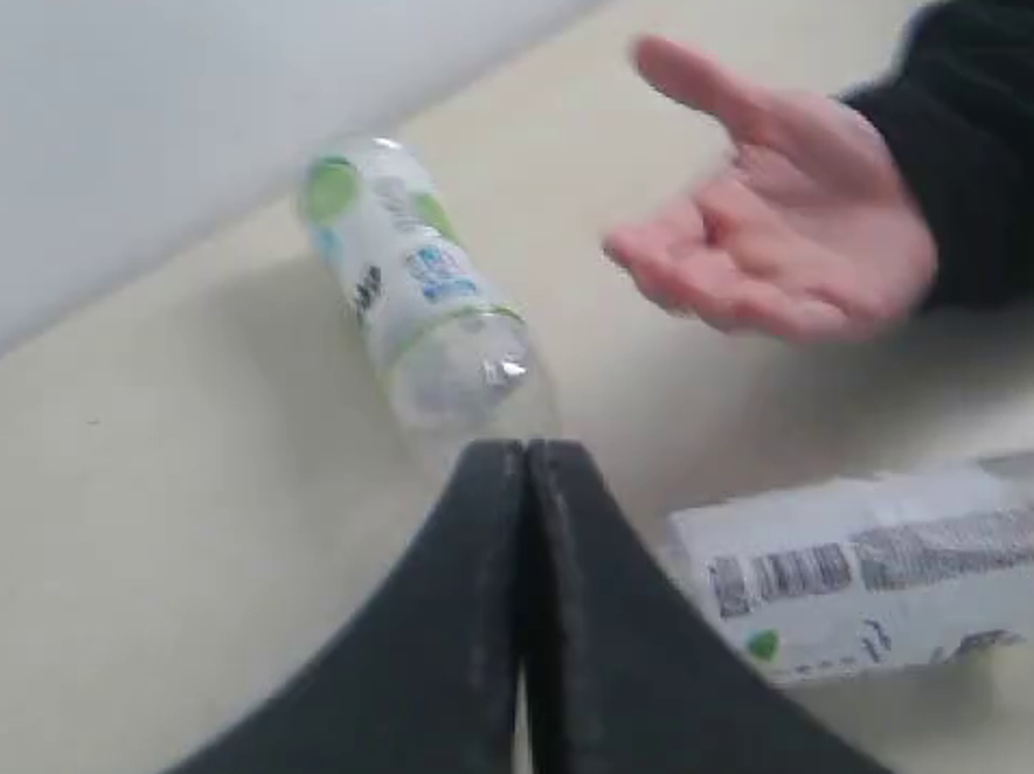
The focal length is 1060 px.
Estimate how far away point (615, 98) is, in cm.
65.2
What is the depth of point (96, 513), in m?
0.432
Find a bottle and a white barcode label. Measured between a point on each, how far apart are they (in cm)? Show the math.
Bottle: at (833, 580), depth ≈ 34.7 cm
White barcode label: at (890, 574), depth ≈ 34.9 cm
Gap across the image ≈ 1.9 cm
Depth gap = 34.9 - 34.7 = 0.2 cm
Distance = √(gap across the image² + depth gap²) = √(1.9² + 0.2²) = 1.9 cm
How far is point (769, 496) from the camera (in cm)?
37.8
